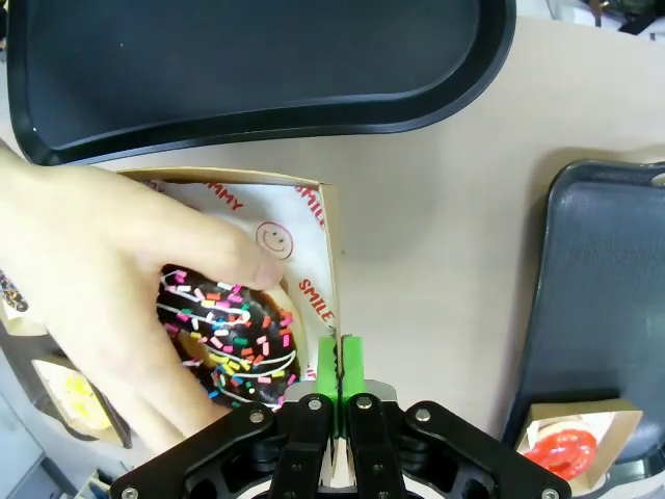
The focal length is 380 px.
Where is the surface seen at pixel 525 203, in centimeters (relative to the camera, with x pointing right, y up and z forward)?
(13.4, 3.9, 24.5)

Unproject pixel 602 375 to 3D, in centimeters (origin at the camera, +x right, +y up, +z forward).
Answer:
(25.5, -11.4, 28.9)

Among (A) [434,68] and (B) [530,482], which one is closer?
(B) [530,482]

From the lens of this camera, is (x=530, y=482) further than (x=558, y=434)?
No

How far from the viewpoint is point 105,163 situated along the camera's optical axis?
29.2 centimetres

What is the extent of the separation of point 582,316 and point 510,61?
0.212 m

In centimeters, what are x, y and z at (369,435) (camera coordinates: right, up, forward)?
(0.8, -4.5, 8.8)

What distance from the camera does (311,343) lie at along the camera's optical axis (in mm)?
166

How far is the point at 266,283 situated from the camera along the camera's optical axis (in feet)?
0.462

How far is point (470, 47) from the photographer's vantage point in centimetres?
20.7

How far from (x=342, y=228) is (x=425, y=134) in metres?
0.091

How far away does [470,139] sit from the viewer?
23.6 cm

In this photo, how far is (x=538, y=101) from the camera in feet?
0.704

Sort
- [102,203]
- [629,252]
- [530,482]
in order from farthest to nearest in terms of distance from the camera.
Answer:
[629,252] → [102,203] → [530,482]

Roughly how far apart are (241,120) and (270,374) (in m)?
0.180

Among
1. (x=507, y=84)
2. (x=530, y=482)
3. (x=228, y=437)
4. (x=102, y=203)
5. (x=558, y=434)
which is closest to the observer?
(x=530, y=482)

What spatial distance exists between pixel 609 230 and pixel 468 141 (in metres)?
0.135

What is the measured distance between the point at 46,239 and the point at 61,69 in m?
0.260

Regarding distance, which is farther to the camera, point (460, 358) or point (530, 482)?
point (460, 358)

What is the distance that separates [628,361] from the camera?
27.8 centimetres

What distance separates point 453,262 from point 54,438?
12.774ft

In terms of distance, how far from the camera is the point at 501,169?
0.240 meters

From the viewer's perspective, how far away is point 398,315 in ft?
0.990
